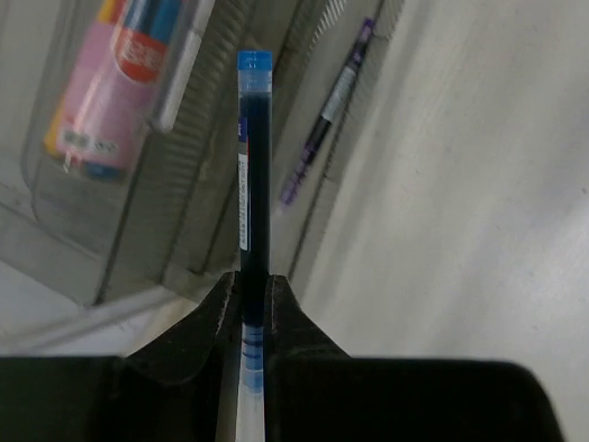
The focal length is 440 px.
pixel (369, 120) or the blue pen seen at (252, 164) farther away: pixel (369, 120)
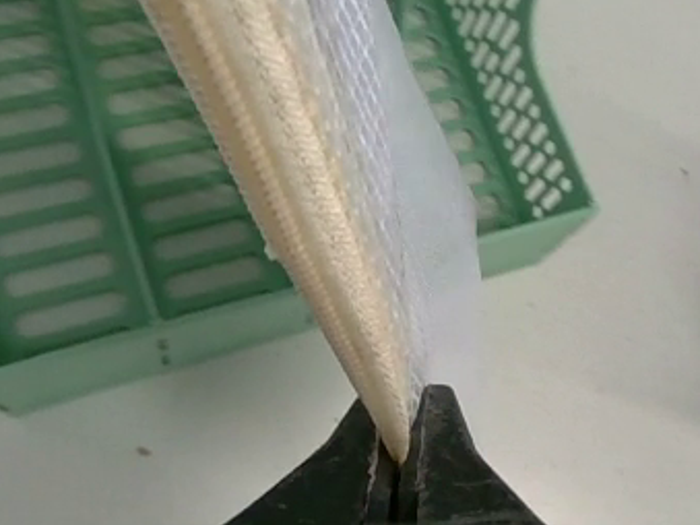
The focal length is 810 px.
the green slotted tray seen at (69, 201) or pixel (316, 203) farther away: green slotted tray seen at (69, 201)
